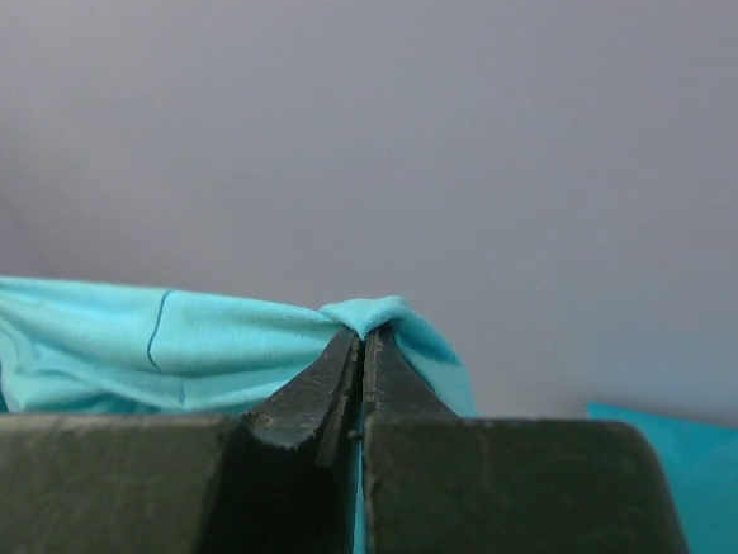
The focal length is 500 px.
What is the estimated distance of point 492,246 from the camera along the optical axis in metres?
0.550

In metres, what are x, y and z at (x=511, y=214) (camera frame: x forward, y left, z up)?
(0.518, -0.150, 0.065)

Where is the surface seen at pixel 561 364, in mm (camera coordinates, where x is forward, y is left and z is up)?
(627, -244, -111)

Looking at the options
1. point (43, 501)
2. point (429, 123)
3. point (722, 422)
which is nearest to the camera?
point (43, 501)

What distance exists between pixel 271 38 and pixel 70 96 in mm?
299

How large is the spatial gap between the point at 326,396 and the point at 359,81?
44.5cm

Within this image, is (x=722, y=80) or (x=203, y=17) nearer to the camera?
(x=722, y=80)

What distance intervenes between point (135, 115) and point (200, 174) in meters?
0.099

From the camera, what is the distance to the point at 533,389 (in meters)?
0.669

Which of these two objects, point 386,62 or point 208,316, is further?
point 386,62

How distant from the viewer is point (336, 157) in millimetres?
541

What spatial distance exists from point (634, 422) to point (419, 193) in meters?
0.390

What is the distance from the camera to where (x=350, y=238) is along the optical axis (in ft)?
1.990

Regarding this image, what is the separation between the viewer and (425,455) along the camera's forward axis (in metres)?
0.032

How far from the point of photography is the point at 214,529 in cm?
3.3

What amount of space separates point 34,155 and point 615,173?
738 mm

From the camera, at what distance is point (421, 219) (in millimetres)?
556

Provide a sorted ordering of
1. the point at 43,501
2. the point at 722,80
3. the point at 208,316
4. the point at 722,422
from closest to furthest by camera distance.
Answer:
the point at 43,501 < the point at 208,316 < the point at 722,80 < the point at 722,422

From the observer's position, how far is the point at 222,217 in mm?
651

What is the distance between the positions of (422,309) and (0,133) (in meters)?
0.626

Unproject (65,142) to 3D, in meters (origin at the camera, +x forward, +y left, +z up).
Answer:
(0.661, 0.401, 0.178)

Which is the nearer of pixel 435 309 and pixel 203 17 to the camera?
pixel 203 17

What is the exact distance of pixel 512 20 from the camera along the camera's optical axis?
405 mm
